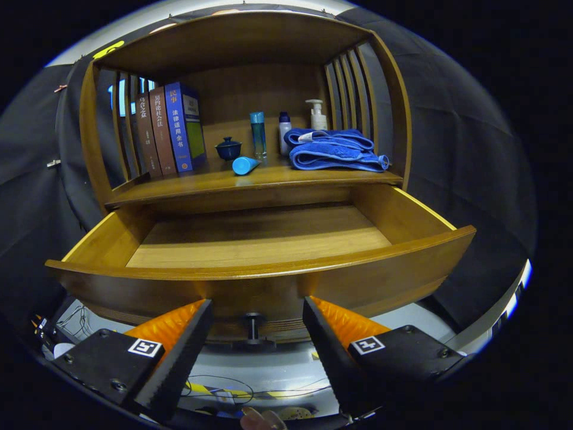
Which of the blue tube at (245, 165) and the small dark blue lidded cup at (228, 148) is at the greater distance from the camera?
small dark blue lidded cup
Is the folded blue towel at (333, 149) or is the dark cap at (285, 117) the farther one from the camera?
dark cap
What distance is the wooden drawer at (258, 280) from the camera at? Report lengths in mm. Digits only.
118
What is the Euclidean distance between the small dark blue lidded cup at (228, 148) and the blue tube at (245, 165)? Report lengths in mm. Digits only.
189
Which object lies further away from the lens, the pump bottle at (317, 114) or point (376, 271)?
pump bottle at (317, 114)
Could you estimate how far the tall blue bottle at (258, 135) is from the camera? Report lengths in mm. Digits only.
468
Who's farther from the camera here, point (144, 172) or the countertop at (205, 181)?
point (144, 172)
